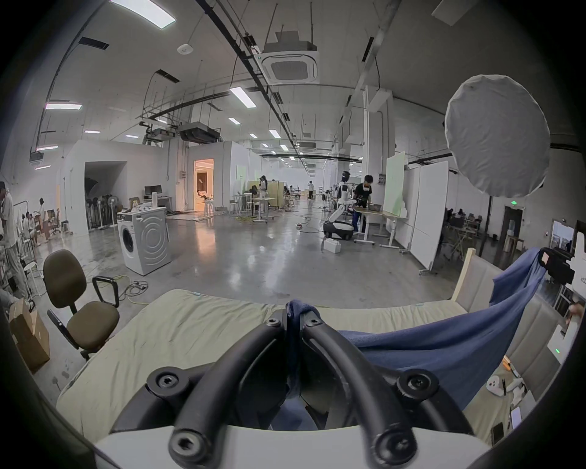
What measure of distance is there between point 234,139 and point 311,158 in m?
3.577

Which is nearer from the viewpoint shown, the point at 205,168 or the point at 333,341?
the point at 333,341

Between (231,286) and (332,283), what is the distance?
1223mm

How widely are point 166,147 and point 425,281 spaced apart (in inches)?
360.51

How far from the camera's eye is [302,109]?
5886 mm

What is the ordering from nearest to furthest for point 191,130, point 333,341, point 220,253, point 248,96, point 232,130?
point 333,341
point 220,253
point 248,96
point 191,130
point 232,130

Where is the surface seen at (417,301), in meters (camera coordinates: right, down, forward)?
(1.439, 0.774, 1.596)

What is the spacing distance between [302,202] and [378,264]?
4729 mm

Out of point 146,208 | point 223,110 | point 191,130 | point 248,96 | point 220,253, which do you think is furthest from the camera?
point 223,110

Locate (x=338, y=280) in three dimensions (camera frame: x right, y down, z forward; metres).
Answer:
(0.585, 0.584, 2.138)

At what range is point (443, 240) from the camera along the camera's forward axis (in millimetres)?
3683

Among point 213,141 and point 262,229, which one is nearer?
point 262,229

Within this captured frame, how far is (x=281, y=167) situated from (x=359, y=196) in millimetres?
4219

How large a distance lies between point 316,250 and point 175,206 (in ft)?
20.124

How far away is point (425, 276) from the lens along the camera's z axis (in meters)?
2.187

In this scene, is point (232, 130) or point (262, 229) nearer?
point (262, 229)

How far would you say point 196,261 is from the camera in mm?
2439

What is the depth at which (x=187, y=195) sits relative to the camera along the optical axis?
6.530 metres

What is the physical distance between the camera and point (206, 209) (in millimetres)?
6117

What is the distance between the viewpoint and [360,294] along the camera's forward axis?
5.966ft

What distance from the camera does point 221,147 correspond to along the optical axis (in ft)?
20.128

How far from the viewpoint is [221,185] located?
21.324 ft

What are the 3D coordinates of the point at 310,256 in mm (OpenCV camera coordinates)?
(298, 352, 2936)
